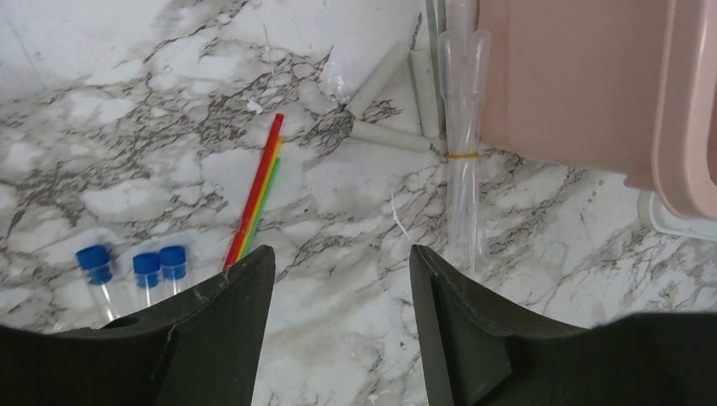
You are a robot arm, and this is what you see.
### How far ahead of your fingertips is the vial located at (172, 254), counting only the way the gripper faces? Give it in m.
0.027 m.

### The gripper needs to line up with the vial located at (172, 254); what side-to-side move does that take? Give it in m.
Left: 0.095 m.

